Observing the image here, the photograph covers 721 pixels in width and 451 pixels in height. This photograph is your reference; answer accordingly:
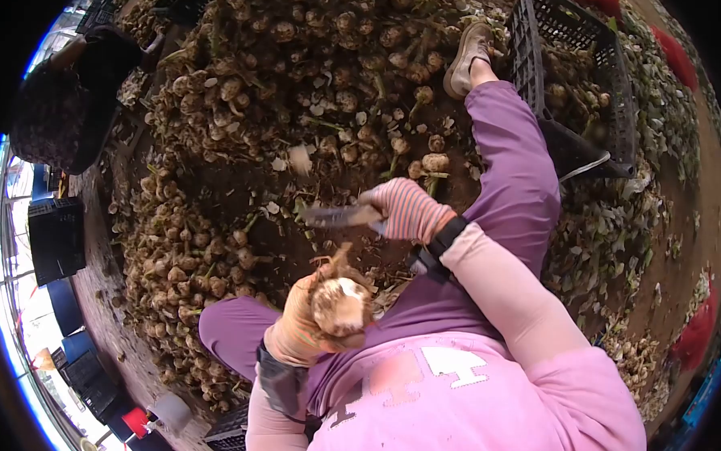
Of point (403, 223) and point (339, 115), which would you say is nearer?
point (403, 223)

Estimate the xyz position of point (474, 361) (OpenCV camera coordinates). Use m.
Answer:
(0.114, 0.136, 0.202)

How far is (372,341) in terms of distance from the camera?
32.7cm

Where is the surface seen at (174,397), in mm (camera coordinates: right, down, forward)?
(-853, 755, 664)

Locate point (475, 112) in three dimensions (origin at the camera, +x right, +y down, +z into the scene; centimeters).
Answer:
(22.2, -22.4, 41.2)

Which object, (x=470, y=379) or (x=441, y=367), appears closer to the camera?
(x=470, y=379)

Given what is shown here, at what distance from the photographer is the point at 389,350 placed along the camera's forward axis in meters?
0.285

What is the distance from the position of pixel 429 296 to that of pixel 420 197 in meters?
0.154

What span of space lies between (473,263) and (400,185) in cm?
14.0

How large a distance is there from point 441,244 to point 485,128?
0.233m

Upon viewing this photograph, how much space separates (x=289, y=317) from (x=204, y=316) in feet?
0.951

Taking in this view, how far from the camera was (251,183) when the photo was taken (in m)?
0.651

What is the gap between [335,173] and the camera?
1.996 feet

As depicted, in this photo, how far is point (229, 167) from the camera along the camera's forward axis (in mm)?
650

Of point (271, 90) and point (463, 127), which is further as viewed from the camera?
point (463, 127)

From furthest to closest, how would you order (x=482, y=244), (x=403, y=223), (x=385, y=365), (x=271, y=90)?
1. (x=271, y=90)
2. (x=403, y=223)
3. (x=482, y=244)
4. (x=385, y=365)

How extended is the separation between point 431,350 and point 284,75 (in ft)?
1.989

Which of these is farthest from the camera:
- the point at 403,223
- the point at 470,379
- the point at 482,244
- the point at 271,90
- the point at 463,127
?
the point at 463,127

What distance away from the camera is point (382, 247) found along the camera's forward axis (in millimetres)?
610

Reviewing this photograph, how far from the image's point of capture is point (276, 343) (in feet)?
0.757

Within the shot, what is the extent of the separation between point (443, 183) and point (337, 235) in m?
0.294

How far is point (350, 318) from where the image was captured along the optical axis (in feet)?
0.594

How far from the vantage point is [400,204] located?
0.324 metres
